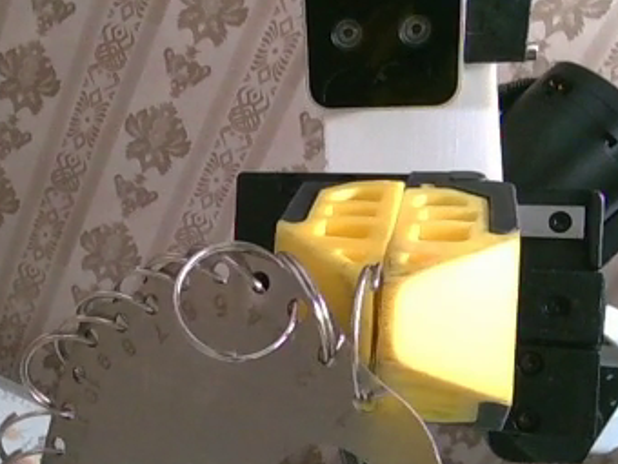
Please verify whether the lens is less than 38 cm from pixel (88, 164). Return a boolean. false
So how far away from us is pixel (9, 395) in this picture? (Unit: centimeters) 69.4 cm
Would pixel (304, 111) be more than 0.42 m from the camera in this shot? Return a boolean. true
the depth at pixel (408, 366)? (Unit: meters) 0.124 m
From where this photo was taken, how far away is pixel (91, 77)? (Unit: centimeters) 67.0 cm
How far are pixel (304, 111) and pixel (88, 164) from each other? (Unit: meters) 0.223 m
